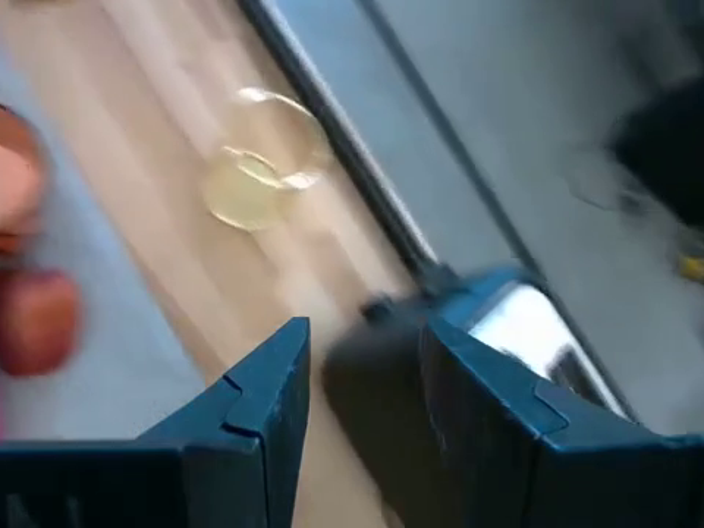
The red fruit @ x=33, y=310 sits 11.1 in from the gripper's fingertips.
